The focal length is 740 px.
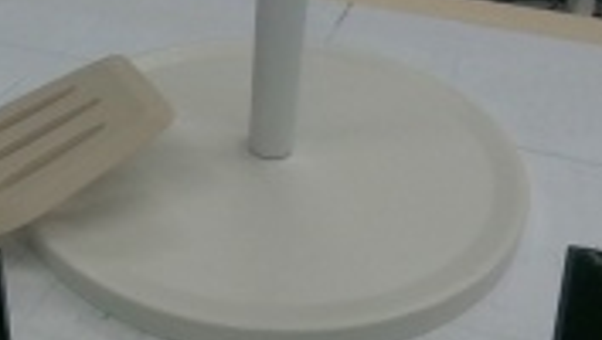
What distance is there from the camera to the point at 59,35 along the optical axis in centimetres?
41.3

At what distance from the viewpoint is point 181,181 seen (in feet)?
0.95

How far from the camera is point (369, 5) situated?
47.6cm

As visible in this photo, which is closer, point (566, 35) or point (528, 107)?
point (528, 107)

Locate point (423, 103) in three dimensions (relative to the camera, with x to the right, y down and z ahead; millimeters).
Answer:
(54, -29, 355)

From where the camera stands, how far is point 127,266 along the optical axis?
24.5 centimetres

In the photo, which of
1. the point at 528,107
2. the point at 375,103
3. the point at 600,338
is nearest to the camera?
the point at 600,338

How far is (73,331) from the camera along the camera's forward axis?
0.769 feet

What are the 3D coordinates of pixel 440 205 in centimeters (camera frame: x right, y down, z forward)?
(5.2, 1.4, 28.9)

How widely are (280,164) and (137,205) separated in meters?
0.06

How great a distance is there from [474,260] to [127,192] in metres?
0.13

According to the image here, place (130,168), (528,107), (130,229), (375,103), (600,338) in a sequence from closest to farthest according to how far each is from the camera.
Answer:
(600,338) → (130,229) → (130,168) → (375,103) → (528,107)

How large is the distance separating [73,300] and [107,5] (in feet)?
0.84

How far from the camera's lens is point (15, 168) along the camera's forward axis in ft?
0.85

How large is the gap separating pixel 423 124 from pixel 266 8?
99 millimetres

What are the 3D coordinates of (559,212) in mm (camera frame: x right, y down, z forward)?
(103, 18, 314)

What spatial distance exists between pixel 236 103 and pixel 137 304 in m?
0.13

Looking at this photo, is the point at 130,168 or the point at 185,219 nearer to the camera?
the point at 185,219

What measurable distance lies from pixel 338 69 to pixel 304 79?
0.02 meters

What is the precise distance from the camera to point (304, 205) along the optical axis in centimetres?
28.3

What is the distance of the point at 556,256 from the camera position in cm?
28.9

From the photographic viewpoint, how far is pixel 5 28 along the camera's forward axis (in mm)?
417

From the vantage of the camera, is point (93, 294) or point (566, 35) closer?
point (93, 294)
